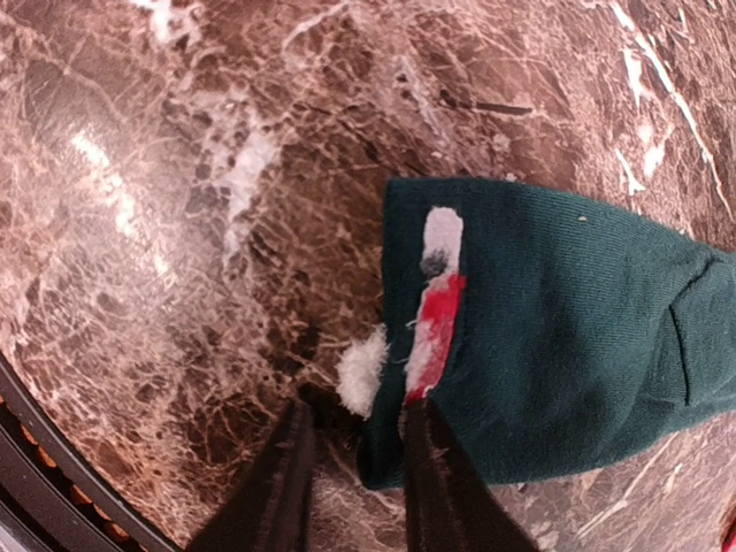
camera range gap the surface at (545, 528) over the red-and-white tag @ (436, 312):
29mm
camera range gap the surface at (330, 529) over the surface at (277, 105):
21mm
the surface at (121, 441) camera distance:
84mm
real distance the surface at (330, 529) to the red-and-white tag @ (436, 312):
72mm
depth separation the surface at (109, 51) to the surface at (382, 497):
33mm
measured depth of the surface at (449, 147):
88mm
